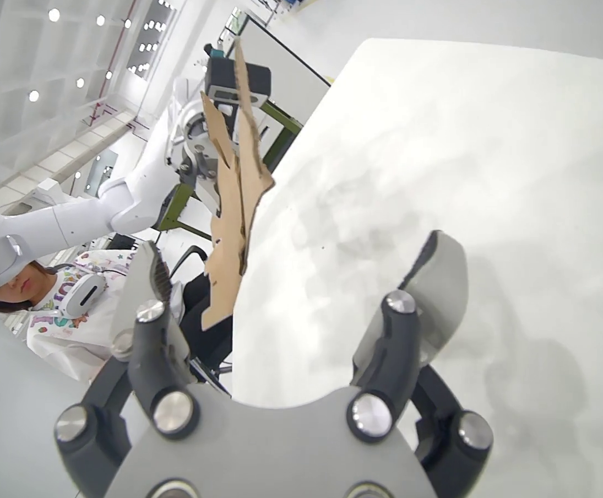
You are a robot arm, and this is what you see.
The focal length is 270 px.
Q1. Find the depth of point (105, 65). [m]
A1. Somewhere near 5.125 m.

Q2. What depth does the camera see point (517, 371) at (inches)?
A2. Its depth is about 6.5 in.

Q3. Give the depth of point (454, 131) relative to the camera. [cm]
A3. 26.6 cm.

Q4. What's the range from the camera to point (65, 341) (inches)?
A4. Depth: 28.7 in.

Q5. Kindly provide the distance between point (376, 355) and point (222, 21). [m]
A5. Somewhere around 6.943 m.

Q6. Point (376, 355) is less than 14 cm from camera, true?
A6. yes

